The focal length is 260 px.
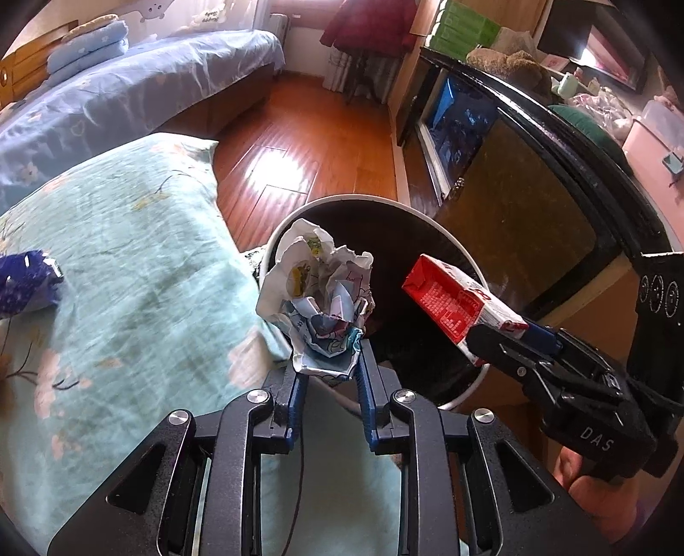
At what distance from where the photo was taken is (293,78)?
1.882 m

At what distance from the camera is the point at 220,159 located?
3.193ft

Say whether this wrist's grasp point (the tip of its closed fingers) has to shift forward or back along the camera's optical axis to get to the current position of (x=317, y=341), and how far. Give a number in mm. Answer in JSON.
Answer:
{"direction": "back", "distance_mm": 22}

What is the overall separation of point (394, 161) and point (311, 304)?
4.251ft

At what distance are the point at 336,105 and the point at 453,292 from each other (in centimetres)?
194.9

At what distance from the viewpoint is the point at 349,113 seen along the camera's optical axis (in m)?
1.568

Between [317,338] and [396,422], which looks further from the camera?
[317,338]

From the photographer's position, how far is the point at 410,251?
0.278 m

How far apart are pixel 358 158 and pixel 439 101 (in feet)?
1.723

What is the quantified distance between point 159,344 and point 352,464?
4.49 inches

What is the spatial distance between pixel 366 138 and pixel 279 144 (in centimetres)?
54.0

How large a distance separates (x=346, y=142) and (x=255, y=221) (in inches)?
31.02

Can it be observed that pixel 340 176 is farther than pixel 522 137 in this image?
Yes

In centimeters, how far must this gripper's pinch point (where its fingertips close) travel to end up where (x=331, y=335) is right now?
2.5

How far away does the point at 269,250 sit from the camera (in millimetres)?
183

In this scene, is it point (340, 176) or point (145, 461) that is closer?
point (145, 461)

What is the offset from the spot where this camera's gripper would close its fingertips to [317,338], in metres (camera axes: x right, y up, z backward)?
(-0.005, 0.011, 0.022)

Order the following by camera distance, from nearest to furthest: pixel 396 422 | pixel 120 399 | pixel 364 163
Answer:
pixel 396 422 → pixel 120 399 → pixel 364 163

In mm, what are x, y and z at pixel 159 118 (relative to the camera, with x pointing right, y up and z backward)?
(-488, 467, -534)

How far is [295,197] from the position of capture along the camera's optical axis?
0.932m

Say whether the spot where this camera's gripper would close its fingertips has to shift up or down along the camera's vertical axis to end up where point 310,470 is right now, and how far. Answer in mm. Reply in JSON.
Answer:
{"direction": "down", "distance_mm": 49}

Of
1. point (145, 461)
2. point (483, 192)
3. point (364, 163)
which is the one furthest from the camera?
point (364, 163)

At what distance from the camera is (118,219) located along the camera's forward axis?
0.148 m

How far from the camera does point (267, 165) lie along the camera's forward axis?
101.4cm

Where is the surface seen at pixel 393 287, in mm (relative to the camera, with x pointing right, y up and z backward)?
(75, -8, -308)

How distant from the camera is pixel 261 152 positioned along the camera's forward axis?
1.059 meters

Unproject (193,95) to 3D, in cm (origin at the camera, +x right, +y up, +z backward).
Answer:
(-45.6, 62.4, -63.7)
